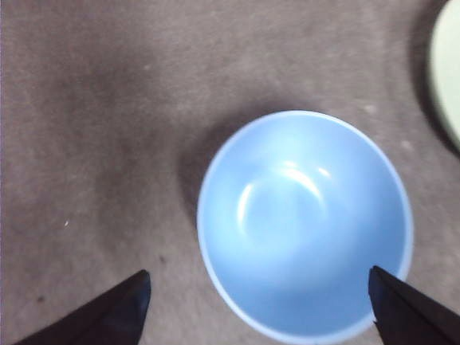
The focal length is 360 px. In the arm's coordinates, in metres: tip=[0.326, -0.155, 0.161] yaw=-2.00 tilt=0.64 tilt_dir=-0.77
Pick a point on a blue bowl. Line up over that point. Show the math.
Blue bowl: at (304, 203)
Going straight down, the gripper lands at: (227, 279)
Gap right in the image ≈ 0.061 m
Gap up in the image ≈ 0.054 m
Image right, in the arm's axes = (cos(yaw), sin(yaw)) = (cos(-2.00), sin(-2.00)) = (-0.416, -0.909)
Image up, in the arm's axes = (-sin(yaw), cos(yaw)) = (0.909, -0.416)
Move = gap right × image right + gap up × image up = 0.061 × (-0.416, -0.909) + 0.054 × (0.909, -0.416) = (0.024, -0.078) m
Target = tip + move = (0.326, -0.155) + (0.024, -0.078) = (0.350, -0.233) m
Length of the move = √(0.024² + (-0.078)²) = 0.082 m
Lined up already (within 0.02 m)? 0.082 ≥ 0.02, so no
